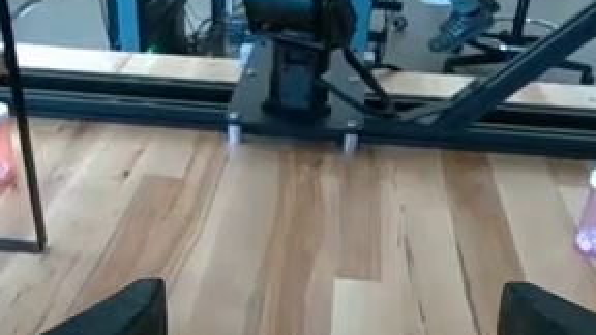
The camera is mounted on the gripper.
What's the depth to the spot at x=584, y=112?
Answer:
65.8 centimeters
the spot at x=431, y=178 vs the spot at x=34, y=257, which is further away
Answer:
the spot at x=431, y=178
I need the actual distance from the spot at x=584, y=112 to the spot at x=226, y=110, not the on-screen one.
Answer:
34.7 centimeters
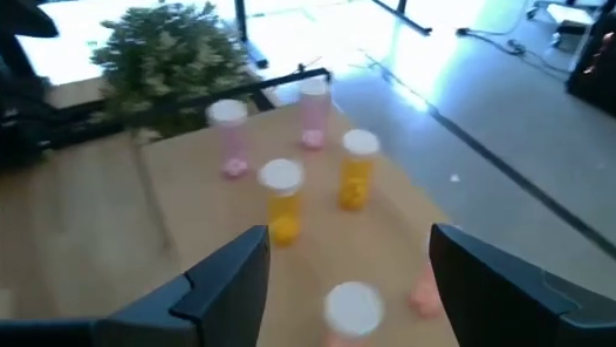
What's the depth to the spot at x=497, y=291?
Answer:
7.2 centimeters
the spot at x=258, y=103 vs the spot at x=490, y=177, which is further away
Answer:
the spot at x=490, y=177
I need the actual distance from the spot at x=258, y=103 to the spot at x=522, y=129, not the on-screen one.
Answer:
204.9 centimeters
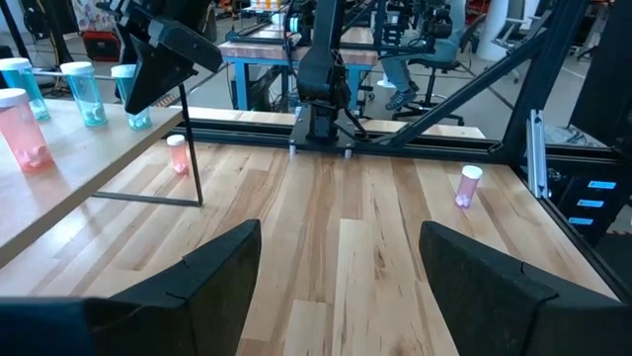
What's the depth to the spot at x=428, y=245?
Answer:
10.1 centimeters
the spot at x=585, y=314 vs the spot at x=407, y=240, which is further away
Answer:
the spot at x=407, y=240
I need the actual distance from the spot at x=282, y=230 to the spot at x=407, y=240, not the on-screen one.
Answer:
16.6 centimeters
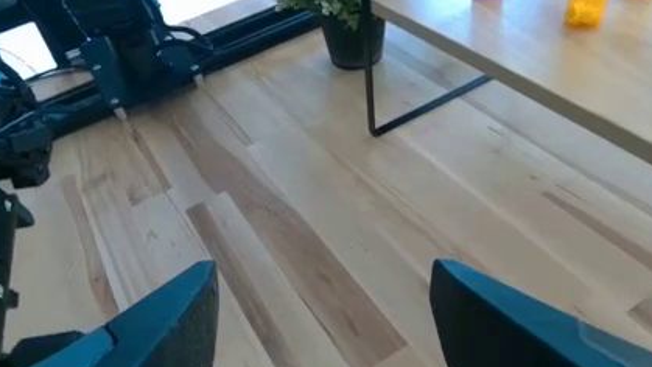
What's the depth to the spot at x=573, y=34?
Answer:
34.6 centimeters
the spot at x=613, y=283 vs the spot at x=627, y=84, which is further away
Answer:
the spot at x=613, y=283
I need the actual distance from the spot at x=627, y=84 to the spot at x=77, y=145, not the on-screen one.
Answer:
54.5 centimeters
